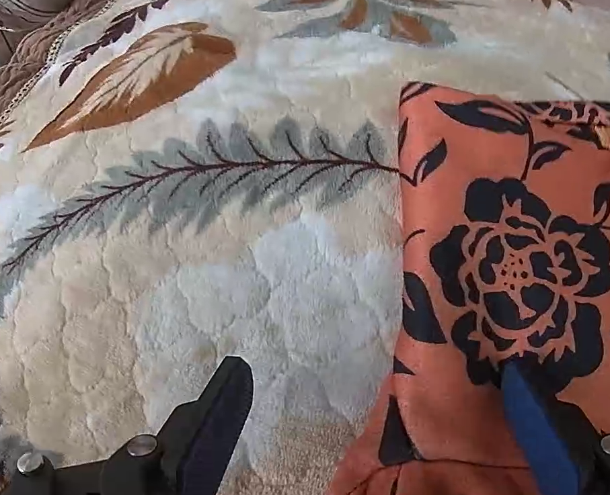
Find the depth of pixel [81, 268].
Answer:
~17.4 cm
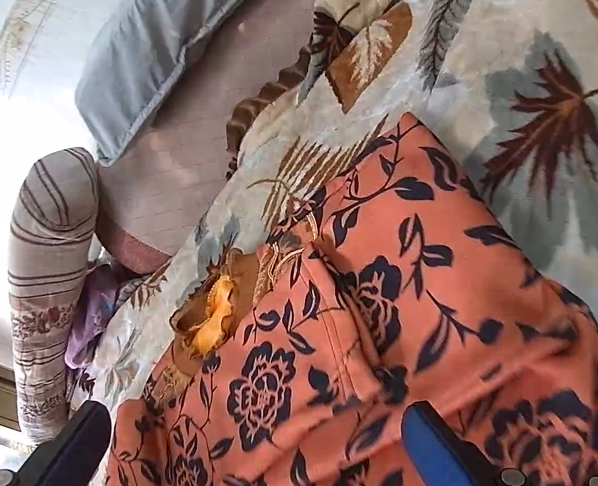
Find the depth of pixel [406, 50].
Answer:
~30.5 cm
